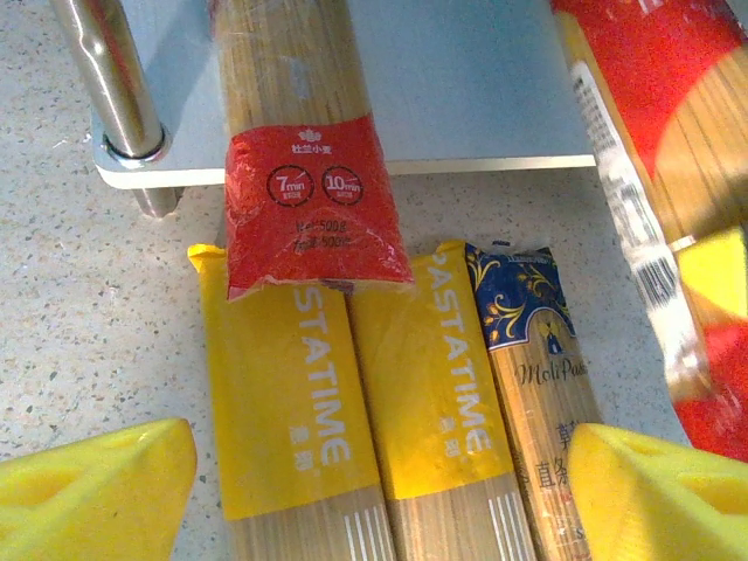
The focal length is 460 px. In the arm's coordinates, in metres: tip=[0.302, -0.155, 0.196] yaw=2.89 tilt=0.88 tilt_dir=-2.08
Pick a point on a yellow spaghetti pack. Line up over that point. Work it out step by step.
Yellow spaghetti pack: at (440, 435)
Going straight down, the gripper lands at: (290, 452)
Error right in the picture: about 0.084 m
Error up in the picture: about 0.009 m
Picture right, in the arm's axes = (cos(yaw), sin(yaw)) = (cos(2.89), sin(2.89)) = (-0.969, 0.249)
Picture up, in the arm's axes = (-sin(yaw), cos(yaw)) = (-0.249, -0.969)
Move = error right * picture right + error up * picture up = 0.084 * (-0.969, 0.249) + 0.009 * (-0.249, -0.969) = (-0.084, 0.012) m
Target = tip + move = (0.302, -0.155) + (-0.084, 0.012) = (0.218, -0.143) m
Distance to move = sqrt((-0.084)^2 + 0.012^2) = 0.085 m
Lined up before moving (within 0.02 m)? 0.085 >= 0.02, so no
